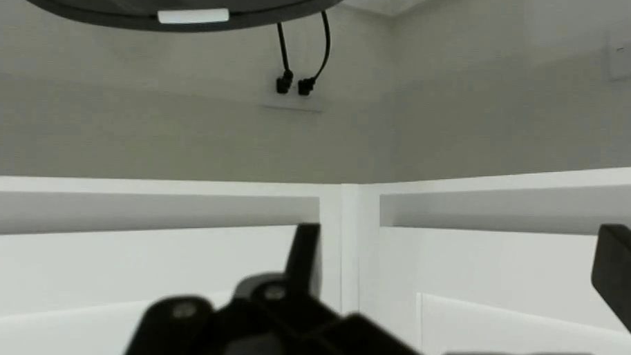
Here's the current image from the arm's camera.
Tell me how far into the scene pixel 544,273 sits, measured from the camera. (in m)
0.347
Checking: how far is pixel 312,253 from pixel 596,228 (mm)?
274
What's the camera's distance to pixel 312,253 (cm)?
13.6
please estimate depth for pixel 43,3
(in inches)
11.9
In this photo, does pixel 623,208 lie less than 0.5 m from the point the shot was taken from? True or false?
true
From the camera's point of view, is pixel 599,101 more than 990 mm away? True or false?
false
